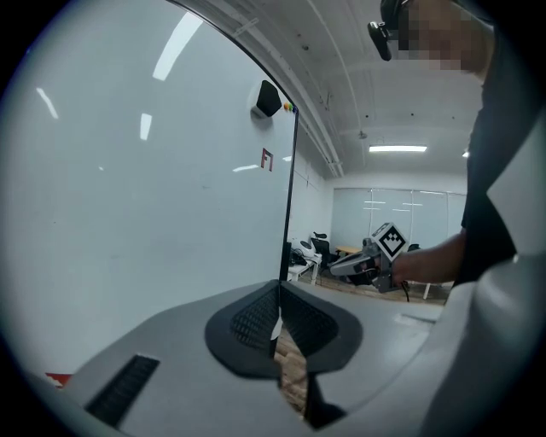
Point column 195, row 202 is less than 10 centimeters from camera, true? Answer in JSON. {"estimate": false}
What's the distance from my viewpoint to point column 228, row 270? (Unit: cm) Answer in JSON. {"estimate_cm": 27.2}
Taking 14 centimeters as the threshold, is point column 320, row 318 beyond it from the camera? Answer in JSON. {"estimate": false}
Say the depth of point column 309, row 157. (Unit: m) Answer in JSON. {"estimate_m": 2.730}
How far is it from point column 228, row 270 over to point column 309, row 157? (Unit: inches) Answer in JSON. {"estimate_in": 118.9}
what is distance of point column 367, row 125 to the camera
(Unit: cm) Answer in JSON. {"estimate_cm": 220.7}
